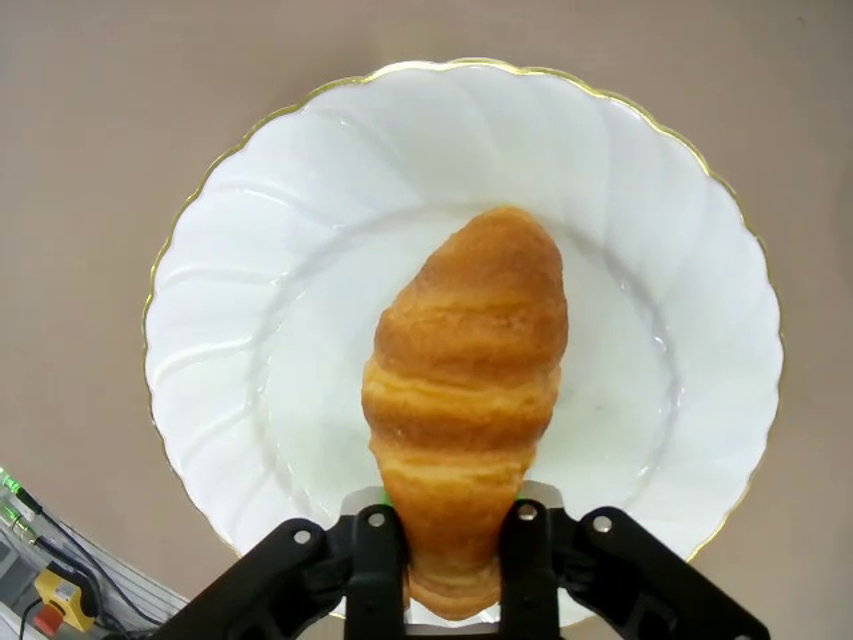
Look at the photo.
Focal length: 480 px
<question>Which border of the frame, left or right, lies nearest the white plate at (240, 307)?</question>
<answer>Left.</answer>
<question>To centre the white plate at (240, 307) in the photo, should the white plate at (240, 307) be slid left or right, as seen from the camera?</question>
<answer>Right.</answer>
